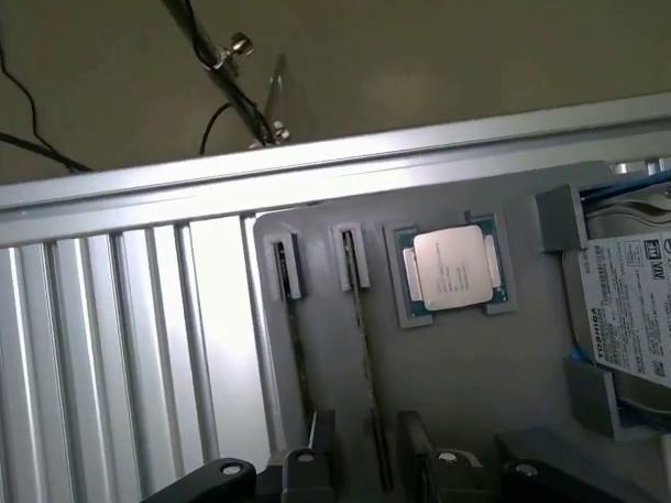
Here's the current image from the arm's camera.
Tell me how far into the scene the hard drive near (635, 305) sits, measured from the camera. Answer in cm. 18.1 cm
Estimate depth: the slatted aluminium table near (102, 354). Answer in cm. 25.3 cm
Depth check: is the surface at (581, 485) in front of the surface at (151, 233) from the camera's point of view? Reply YES or NO. YES
The grey holder tray near (466, 378) — depth (cm)? 24.0 cm
How far is the grey holder tray near (466, 378) away from the CPU chip near (453, 268) (cm)? 6.4 cm
Estimate the true distance between the hard drive near (635, 305) and the slatted aluminium table near (102, 354). Answer in cm. 27.7 cm
How far does the camera sit from the surface at (426, 415) (cm)? 23.9 cm
Would you say the surface at (372, 285) is behind the surface at (424, 37), depth-wise, from the camera's view? Reply YES or NO. NO
